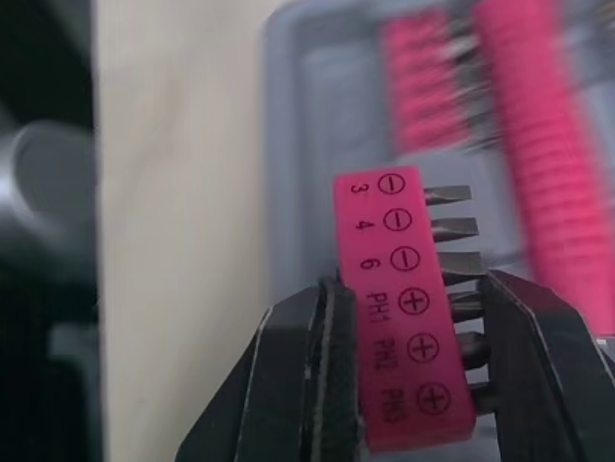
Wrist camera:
What's the distance to the point at (609, 376) from the camera position in cm? Roughly is fine. Return JSON.
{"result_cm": 6}
need distance the point at (455, 411) to the point at (394, 311)
(in cm) Roughly is fine. Return JSON.
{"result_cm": 2}
How much farther away does the point at (143, 209) sit than the point at (603, 123) in cm? Roughly is fine. Return JSON.
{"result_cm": 4}
Estimate depth: the point at (394, 311). (in cm) Roughly is fine. Return JSON.
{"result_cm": 9}
Identify whichever of the point at (455, 411) and the point at (413, 2) lies farther from the camera. Return JSON.
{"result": "point at (413, 2)"}
What distance is the point at (29, 219) from the camera at in cm? Roughly is fine. Return JSON.
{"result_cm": 33}
Distance of the point at (29, 219) relative to the point at (143, 209) in cm? Roughly is fine. Return JSON.
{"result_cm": 19}
